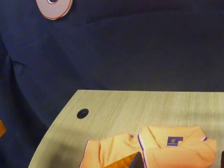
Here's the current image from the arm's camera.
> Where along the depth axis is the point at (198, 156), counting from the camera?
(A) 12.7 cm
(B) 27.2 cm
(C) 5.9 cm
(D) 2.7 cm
(B)
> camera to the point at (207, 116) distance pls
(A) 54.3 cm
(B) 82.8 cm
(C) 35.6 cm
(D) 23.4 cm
(C)
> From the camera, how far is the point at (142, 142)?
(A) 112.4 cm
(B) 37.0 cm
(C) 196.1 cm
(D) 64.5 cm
(B)
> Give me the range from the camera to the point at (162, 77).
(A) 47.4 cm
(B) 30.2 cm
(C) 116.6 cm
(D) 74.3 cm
(A)
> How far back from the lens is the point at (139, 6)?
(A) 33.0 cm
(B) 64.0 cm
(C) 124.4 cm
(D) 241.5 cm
(A)
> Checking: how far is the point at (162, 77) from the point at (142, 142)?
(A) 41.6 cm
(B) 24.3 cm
(B)
